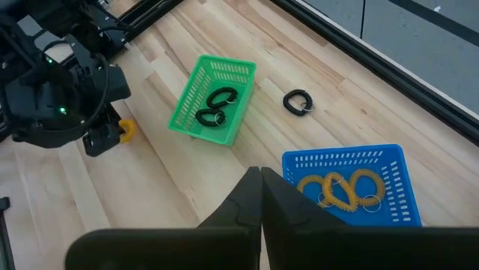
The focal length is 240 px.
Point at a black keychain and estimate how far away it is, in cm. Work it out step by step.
Location: (298, 92)
Edges: (289, 92), (307, 113)
Apparent span = √((307 − 289)² + (113 − 92)²) = 28 px
Physical span ≈ 5.0 cm
Depth = focal length × physical span ÷ apparent span = 240 × 5.0 ÷ 28 = 42.9 cm
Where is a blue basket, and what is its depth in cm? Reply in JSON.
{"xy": [379, 158], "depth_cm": 34.1}
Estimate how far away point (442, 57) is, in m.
1.271
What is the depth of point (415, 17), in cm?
139.1
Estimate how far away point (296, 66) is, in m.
0.458
